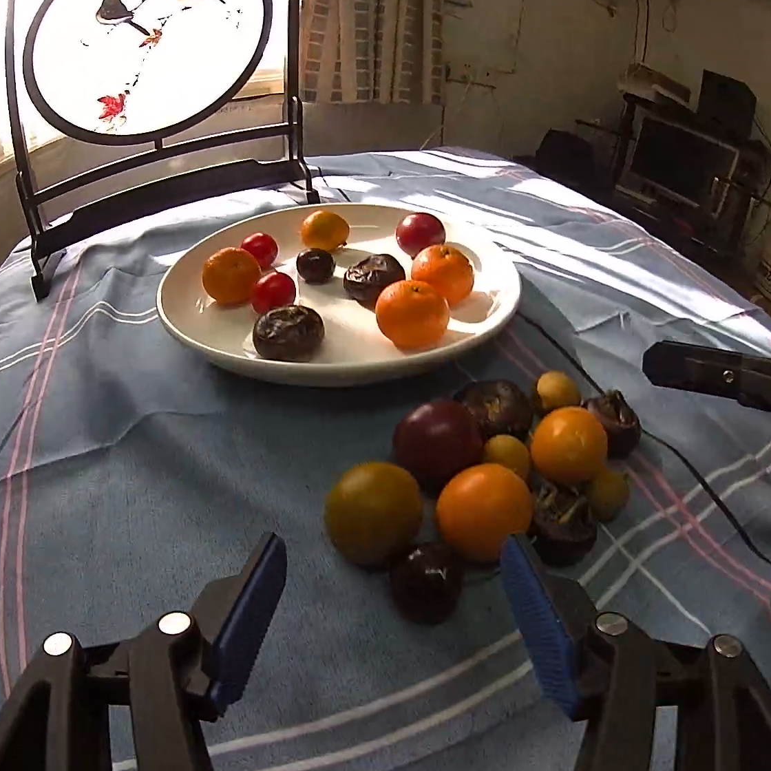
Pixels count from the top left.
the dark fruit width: 0.029 m
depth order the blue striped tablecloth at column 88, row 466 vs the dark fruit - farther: the blue striped tablecloth
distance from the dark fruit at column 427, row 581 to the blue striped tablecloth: 0.187 m
